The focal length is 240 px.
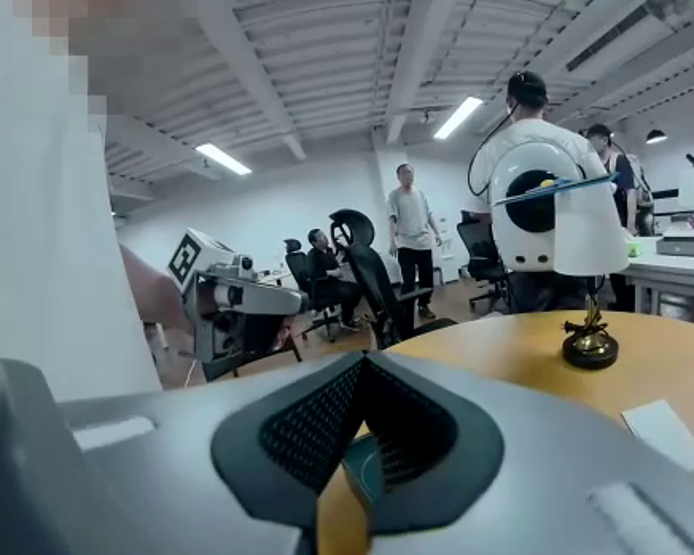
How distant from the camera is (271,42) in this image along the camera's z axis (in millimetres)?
1503

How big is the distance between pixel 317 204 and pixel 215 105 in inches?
83.58

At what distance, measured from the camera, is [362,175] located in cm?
383.6

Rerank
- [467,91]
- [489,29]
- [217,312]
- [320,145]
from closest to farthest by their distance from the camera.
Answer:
[217,312]
[489,29]
[467,91]
[320,145]

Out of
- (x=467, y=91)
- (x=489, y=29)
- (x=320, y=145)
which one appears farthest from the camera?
(x=320, y=145)

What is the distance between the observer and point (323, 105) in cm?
275.5

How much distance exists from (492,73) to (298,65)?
8.121 feet

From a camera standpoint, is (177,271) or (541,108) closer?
(177,271)

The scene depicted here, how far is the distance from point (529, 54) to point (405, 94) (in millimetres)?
1671

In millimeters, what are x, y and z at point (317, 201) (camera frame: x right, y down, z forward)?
(-512, -1272, 3898)

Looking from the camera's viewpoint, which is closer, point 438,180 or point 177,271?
point 177,271

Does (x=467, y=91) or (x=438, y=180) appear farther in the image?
(x=438, y=180)

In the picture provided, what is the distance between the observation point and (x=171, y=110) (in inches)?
82.80

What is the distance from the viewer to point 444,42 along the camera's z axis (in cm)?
160.2

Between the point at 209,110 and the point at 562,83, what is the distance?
4.941 m

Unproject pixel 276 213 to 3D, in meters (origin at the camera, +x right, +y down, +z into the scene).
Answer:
(-1.217, -1.055, 3.931)

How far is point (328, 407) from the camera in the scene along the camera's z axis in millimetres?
89

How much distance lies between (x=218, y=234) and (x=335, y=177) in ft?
7.441

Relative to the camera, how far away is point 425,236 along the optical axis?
2.479m

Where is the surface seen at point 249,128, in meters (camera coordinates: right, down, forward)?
(-1.459, -2.087, 2.946)

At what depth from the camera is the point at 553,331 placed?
0.535 metres

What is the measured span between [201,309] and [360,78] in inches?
122.04

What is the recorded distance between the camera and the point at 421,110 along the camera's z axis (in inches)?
117.31
